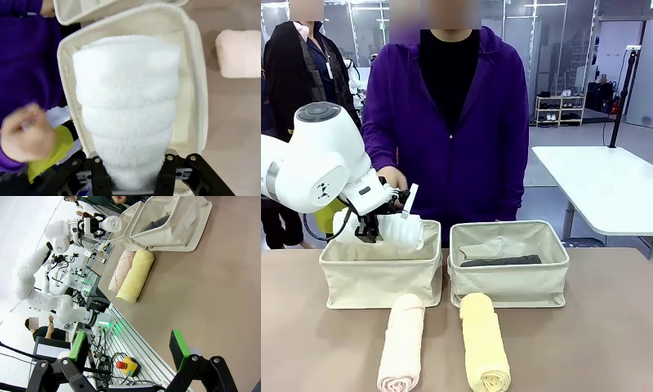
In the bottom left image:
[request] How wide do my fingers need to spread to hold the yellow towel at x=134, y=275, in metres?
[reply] 0.077 m
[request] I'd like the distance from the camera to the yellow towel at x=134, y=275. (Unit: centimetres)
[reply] 55.7 cm
